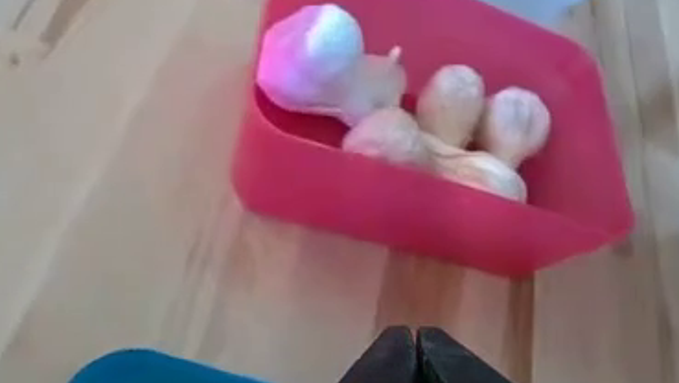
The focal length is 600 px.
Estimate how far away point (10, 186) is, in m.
0.23
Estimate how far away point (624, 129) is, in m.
0.43
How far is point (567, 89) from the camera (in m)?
0.34
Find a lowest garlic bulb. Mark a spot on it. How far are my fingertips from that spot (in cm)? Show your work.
Where the fingertips would meet: pixel (419, 358), depth ≈ 11.0 cm
Lowest garlic bulb: pixel (514, 122), depth ≈ 32.5 cm
Ahead = object depth − fingertip depth = 32.5 − 11.0 = 21.5 cm
Right of the fingertips ≈ 7.2 cm
Down from the fingertips ≈ -9.1 cm
Distance = √(ahead² + right² + down²) = √(21.5² + 7.2² + (-9.1)²) = 24.4 cm
